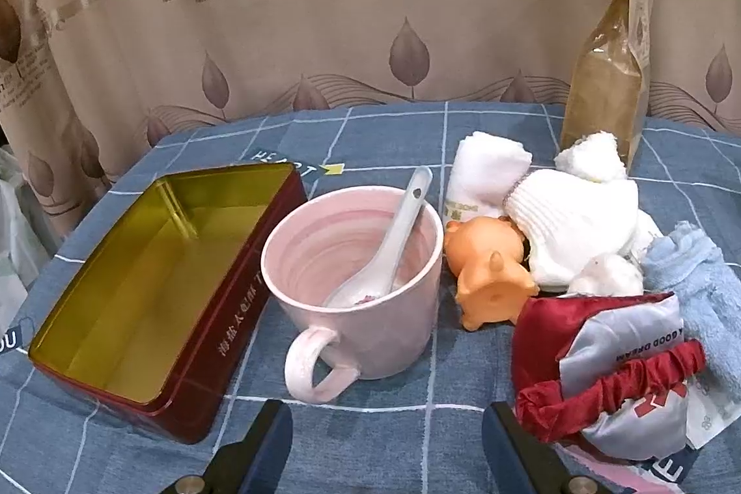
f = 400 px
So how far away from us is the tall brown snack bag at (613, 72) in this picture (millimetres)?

264 mm

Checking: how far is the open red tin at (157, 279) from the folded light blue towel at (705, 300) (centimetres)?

42.8 cm

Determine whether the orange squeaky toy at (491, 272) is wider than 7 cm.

Nope

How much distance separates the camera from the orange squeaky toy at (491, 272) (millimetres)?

220 mm

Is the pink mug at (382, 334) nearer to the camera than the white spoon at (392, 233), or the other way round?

The pink mug

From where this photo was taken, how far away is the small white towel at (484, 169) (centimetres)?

26.8 cm

